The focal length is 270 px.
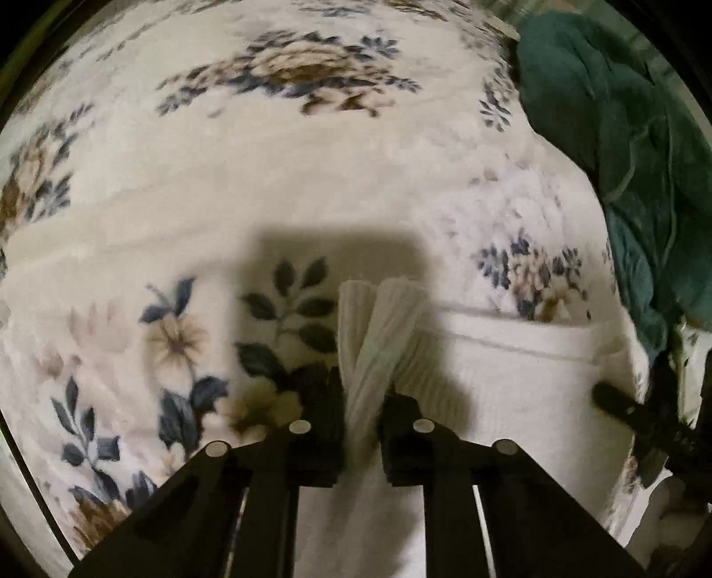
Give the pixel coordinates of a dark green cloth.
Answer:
(623,134)

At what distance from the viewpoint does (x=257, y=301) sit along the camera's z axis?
0.139 m

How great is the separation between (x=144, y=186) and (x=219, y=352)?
123 millimetres

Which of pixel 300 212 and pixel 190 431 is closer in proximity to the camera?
pixel 190 431

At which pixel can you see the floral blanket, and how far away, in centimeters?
(267, 187), 15.1 centimeters

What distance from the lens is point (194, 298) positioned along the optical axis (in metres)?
0.129

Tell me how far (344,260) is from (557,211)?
0.261 metres

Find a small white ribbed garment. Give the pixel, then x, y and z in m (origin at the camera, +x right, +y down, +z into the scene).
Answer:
(512, 374), at (0.109, 0.051, 0.165)

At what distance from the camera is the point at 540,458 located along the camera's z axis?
159 mm

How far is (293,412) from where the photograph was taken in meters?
0.134

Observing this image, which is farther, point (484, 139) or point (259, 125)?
point (484, 139)

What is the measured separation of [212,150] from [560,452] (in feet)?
1.190

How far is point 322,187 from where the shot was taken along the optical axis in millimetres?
161

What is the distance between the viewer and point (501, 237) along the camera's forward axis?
7.78 inches

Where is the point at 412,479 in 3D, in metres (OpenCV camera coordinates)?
(0.016, 0.053, 0.067)

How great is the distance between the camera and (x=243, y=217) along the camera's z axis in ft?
0.473

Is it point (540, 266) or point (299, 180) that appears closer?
point (299, 180)

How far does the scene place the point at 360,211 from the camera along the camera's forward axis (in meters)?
0.165

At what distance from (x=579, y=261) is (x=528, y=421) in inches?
7.91

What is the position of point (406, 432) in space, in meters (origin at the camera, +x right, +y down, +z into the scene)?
(0.015, 0.041, 0.077)
